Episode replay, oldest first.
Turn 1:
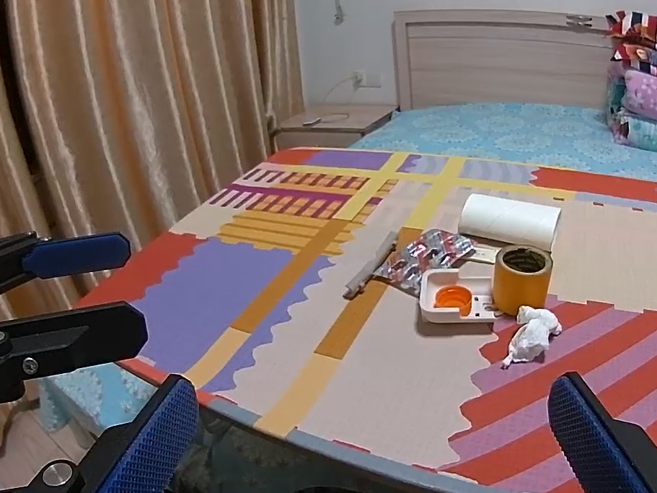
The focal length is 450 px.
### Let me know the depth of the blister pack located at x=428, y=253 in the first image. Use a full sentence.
The photo places the blister pack located at x=428, y=253 in the first image at a depth of 42.3 cm.

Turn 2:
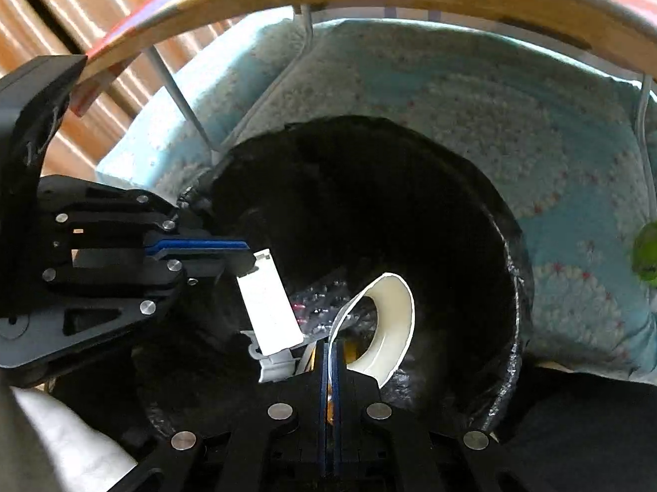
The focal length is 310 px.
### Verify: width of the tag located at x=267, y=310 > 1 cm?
Yes

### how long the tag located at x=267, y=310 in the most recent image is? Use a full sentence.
A ruler laid along the tag located at x=267, y=310 in the most recent image would read about 5.0 cm.

